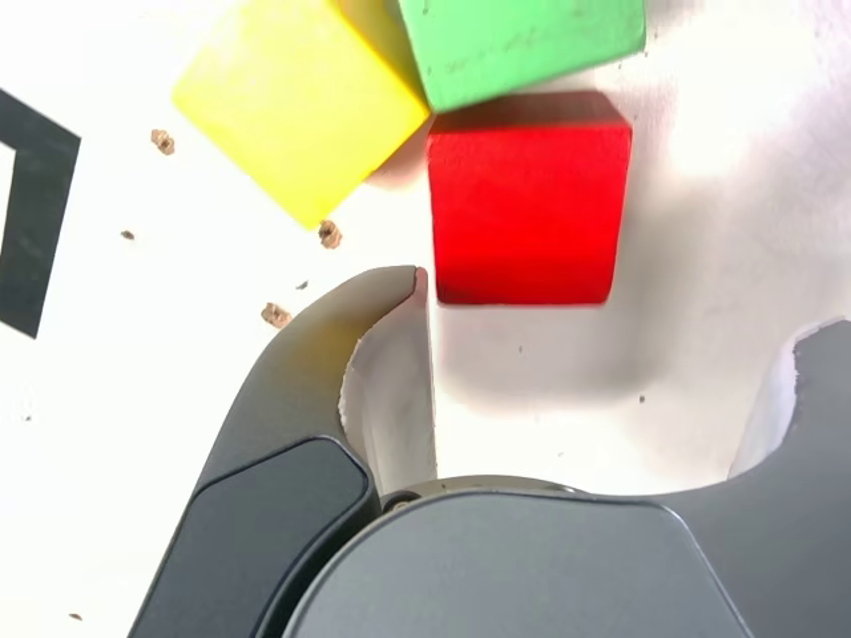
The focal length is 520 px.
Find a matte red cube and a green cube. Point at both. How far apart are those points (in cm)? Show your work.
Matte red cube: pixel (527, 169), depth ≈ 10.2 cm
Green cube: pixel (480, 49), depth ≈ 9.4 cm
Offset in the image plane ≈ 2.2 cm
Depth offset = 10.2 - 9.4 = 0.8 cm
Total distance = sqrt(offset in the image plane^2 + depth offset^2) = sqrt(2.2^2 + 0.8^2) = 2.3 cm
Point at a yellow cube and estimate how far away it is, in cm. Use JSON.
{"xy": [306, 89], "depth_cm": 10.2}
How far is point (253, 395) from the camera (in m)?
0.081
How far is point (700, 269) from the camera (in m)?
0.152
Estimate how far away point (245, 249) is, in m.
0.171
